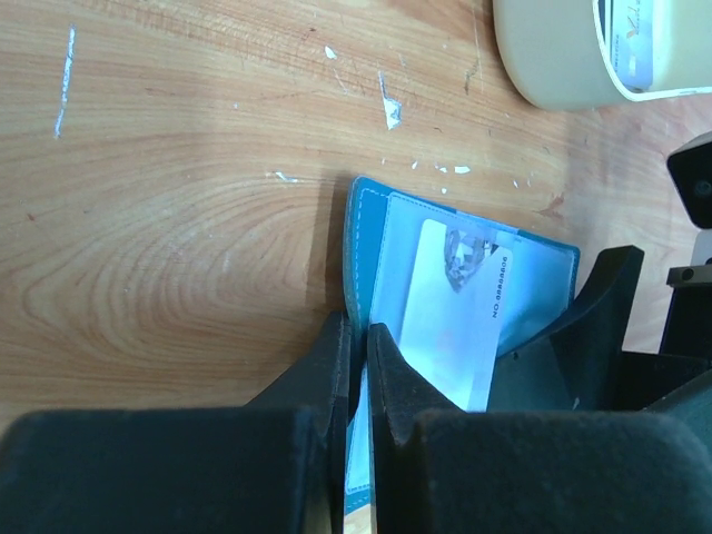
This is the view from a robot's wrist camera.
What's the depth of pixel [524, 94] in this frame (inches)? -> About 7.7 inches.
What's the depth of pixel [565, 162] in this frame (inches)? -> About 9.4 inches.
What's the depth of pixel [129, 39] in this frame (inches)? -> About 4.2 inches.
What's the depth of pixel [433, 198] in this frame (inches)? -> About 7.0 inches.
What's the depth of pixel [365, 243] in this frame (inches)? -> About 5.7 inches.
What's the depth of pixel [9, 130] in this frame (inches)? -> About 3.7 inches.
